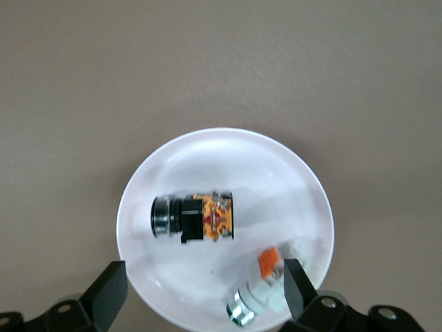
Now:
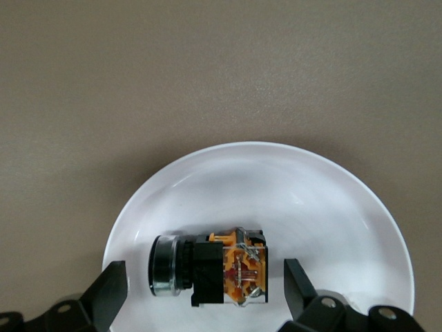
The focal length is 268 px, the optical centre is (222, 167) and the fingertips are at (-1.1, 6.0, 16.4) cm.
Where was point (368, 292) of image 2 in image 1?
[307, 237]
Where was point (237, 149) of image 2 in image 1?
[213, 133]
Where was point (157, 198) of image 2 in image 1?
[154, 171]
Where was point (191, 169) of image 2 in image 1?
[179, 149]
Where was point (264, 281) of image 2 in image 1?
[230, 224]
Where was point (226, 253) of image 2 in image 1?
[204, 205]
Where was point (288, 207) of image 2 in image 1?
[250, 175]
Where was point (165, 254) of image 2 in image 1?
[162, 209]
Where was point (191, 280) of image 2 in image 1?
[181, 226]
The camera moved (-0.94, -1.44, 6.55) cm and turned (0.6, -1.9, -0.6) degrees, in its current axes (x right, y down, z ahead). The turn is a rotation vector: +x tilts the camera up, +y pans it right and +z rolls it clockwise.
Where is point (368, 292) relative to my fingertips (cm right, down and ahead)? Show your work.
Match in image 1: (307, 237)
Lens distortion: small
With the camera's turn undone = (307, 237) rotated by (-0.6, 1.9, 0.6) degrees = (316, 242)
Disparity in x = 316 − 368 = -52 px
Pixels from centre = 316 − 222 = 94 px
Depth = (focal length × move right − pixels from centre × move ahead) / disparity = (268 × (-0.94) − 94 × 6.55) / (-52) = (-251.92 − 615.7) / (-52) = -867.62 / (-52) = 16.7 cm
Right of the camera ≈ 9.2 cm
Down from the camera ≈ 7.9 cm
From the fingertips = (right, down, depth) − fingertips = (9.2, 7.9, 16.7) − (-1.1, 6.0, 16.4) = (10.3, 1.9, 0.3) cm
Between the fingers? no
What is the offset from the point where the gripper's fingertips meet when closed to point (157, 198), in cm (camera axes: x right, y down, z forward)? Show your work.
Match in image 1: (154, 171)
Lens distortion: small
With the camera's turn undone = (154, 171) rotated by (-0.6, 1.9, 0.6) degrees = (163, 173)
Disparity in y = 173 − 198 = -25 px
Pixels from centre = 173 − 167 = 6 px
Depth = (focal length × move down − pixels from centre × move ahead) / disparity = (268 × (-1.44) − 6 × 6.55) / (-25) = (-385.92 − 39.3) / (-25) = -425.22 / (-25) = 17.0 cm
Right of the camera = (x − centre x) × depth / focal length = (157 − 222) × 17.0 / 268 = -4.1 cm
Down from the camera = (y − centre y) × depth / focal length = (198 − 167) × 17.0 / 268 = 2.0 cm
From the fingertips = (right, down, depth) − fingertips = (-4.1, 2.0, 17.0) − (-1.1, 6.0, 16.4) = (-3.0, -4.0, 0.6) cm
Between the fingers? no
